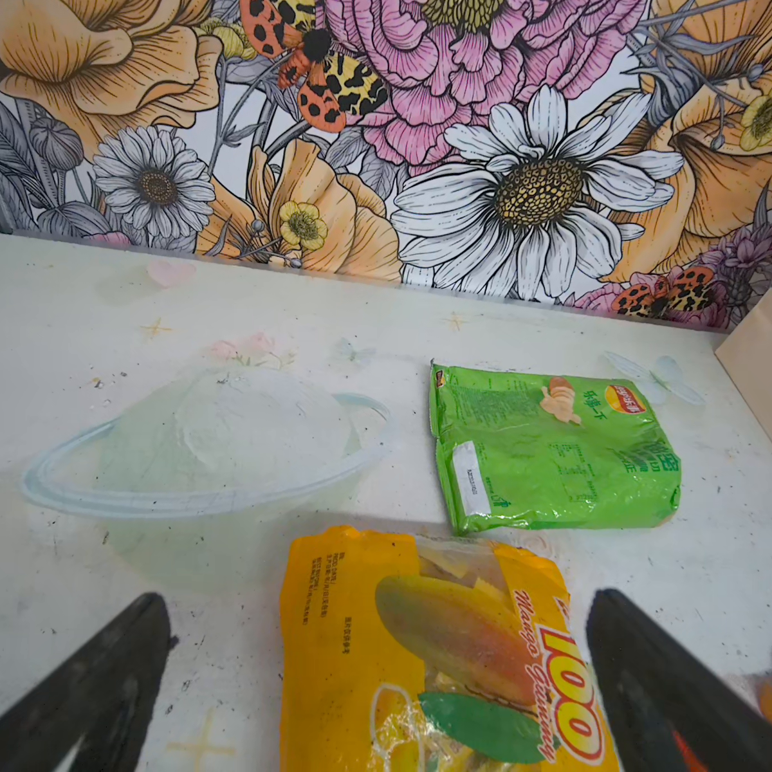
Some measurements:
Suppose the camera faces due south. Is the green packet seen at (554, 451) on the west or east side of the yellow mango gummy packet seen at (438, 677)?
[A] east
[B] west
B
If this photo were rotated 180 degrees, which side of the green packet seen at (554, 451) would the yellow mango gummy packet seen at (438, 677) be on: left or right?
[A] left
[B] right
B
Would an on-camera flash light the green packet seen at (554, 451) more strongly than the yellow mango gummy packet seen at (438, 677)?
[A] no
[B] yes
A
